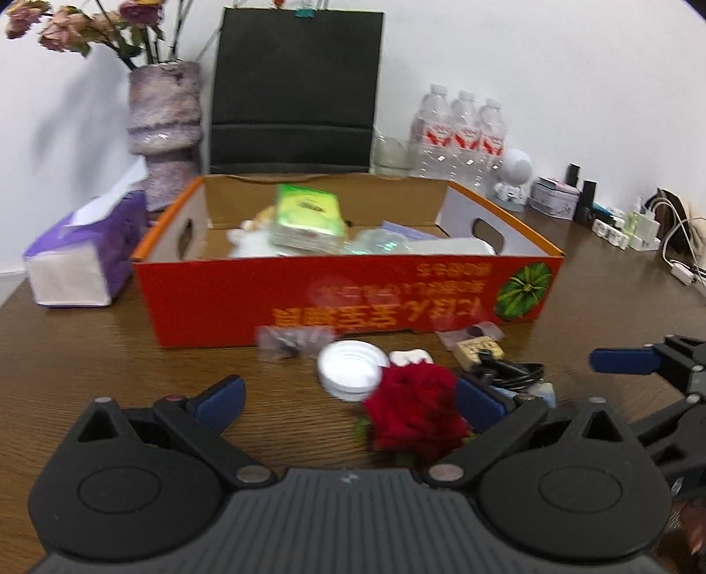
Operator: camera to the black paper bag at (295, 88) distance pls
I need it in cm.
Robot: 42.0 centimetres
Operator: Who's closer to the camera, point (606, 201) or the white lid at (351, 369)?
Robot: the white lid at (351, 369)
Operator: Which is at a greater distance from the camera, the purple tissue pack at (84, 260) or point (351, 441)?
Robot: the purple tissue pack at (84, 260)
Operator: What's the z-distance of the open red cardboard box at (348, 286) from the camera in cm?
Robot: 20.9 centimetres
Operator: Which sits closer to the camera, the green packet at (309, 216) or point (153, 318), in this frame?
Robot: point (153, 318)
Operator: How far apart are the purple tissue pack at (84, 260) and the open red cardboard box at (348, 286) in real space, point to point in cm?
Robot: 22.6 centimetres
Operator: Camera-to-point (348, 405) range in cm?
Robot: 19.0 centimetres
